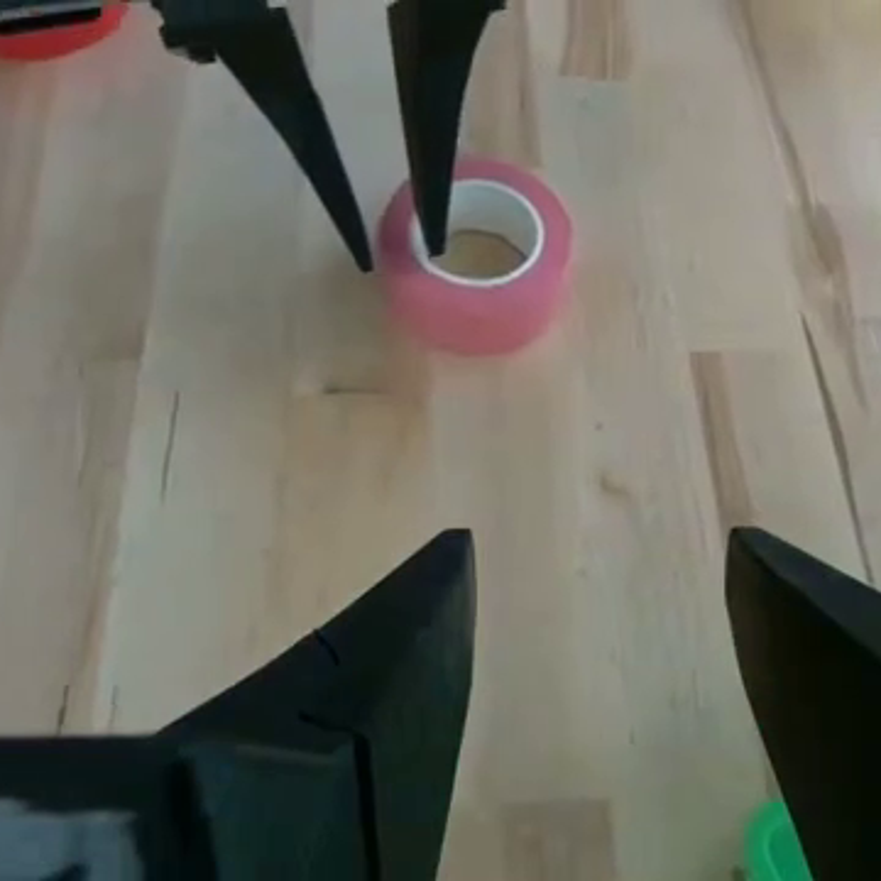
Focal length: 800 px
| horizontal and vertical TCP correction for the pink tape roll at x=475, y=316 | 3.2 cm to the left, then 0.3 cm up. |
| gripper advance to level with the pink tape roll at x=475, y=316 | 14.9 cm. |
